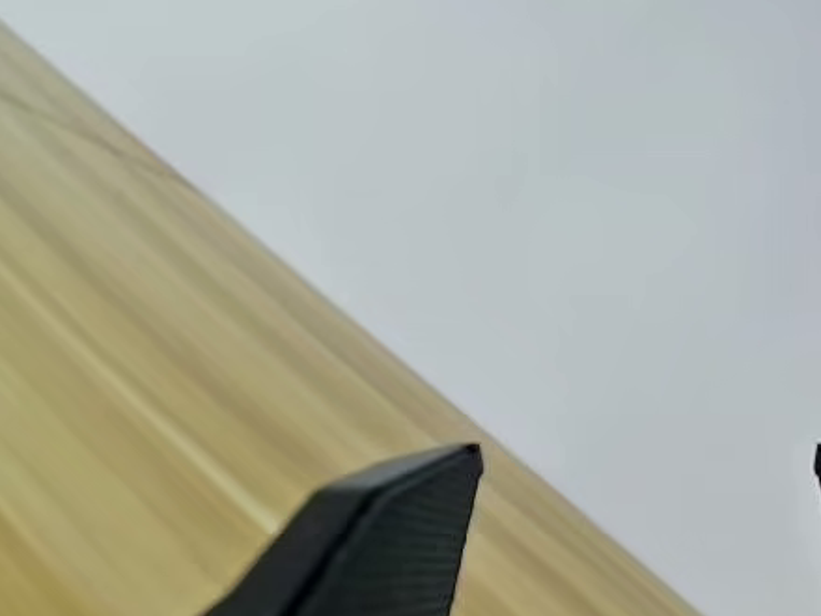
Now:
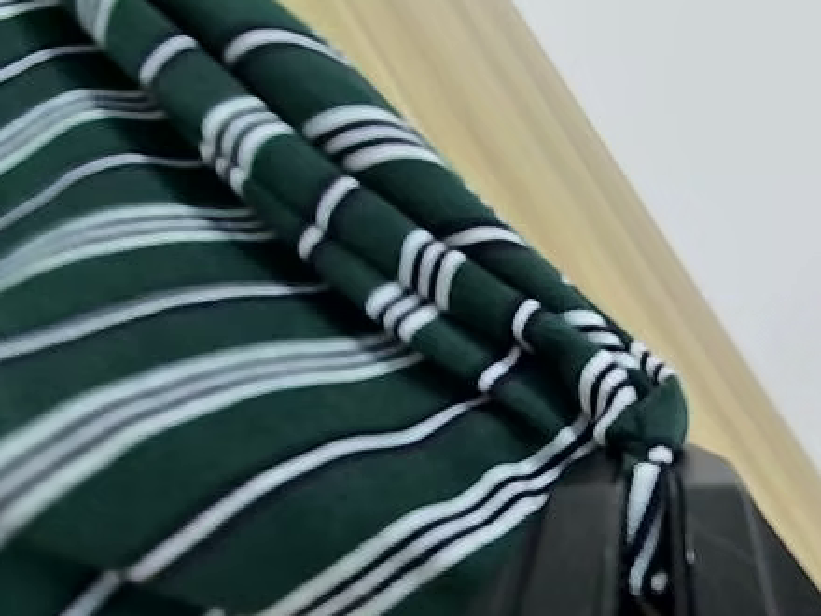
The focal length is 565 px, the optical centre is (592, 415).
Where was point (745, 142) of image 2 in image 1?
[460, 312]
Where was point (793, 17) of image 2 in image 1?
[467, 218]
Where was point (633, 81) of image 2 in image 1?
[355, 283]
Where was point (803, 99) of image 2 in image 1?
[493, 273]
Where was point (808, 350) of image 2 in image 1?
[562, 458]
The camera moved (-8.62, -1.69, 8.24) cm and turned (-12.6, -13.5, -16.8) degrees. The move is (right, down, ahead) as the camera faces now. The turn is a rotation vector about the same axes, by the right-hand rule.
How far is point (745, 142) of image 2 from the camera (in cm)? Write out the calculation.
In image 1: (460, 312)
Lens distortion: small
With the camera's turn undone = (460, 312) rotated by (12.6, 13.5, 16.8) degrees = (645, 164)
Shift in x = 645 - 745 = -100 px
Pixels from centre = 645 - 592 = 53 px
Depth = (focal length * move right - pixels from centre * move ahead) / shift = (565 * (-8.62) - 53 * 8.24) / (-100) = (-4870.3 - 436.72) / (-100) = -5307.02 / (-100) = 53.1 cm
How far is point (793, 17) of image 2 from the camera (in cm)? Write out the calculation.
In image 1: (467, 218)
Lens distortion: small
With the camera's turn undone = (467, 218) rotated by (12.6, 13.5, 16.8) degrees = (682, 58)
Shift in x = 682 - 793 = -111 px
Pixels from centre = 682 - 592 = 90 px
Depth = (focal length * move right - pixels from centre * move ahead) / shift = (565 * (-8.62) - 90 * 8.24) / (-111) = (-4870.3 - 741.6) / (-111) = -5611.9 / (-111) = 50.6 cm
